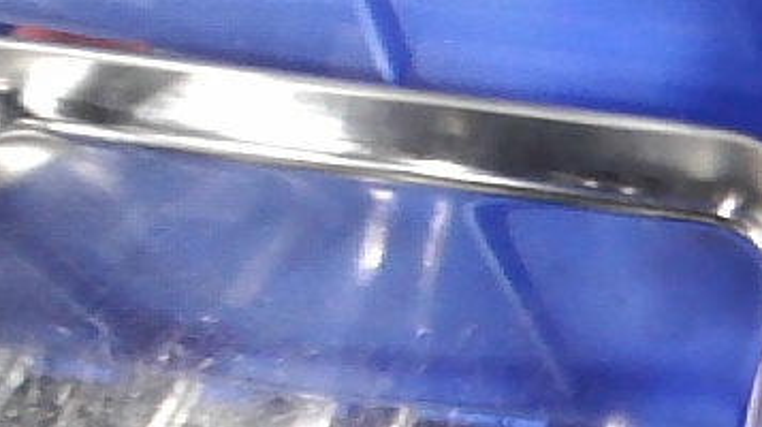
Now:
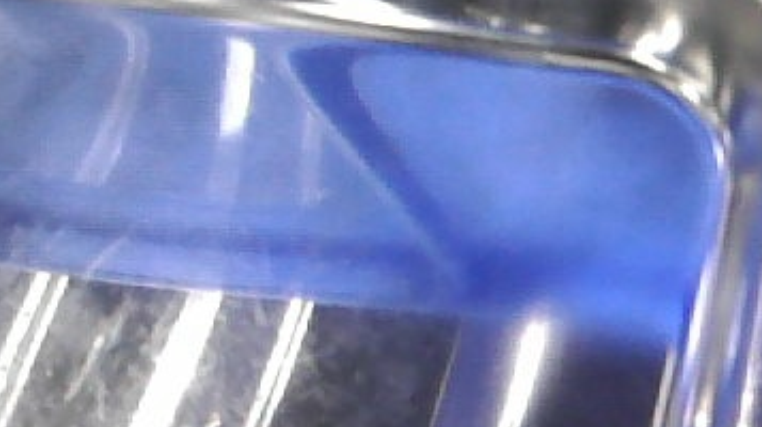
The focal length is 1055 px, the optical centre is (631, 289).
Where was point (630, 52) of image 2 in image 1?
[717, 210]
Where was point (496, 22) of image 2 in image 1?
[626, 191]
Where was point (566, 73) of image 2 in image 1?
[671, 225]
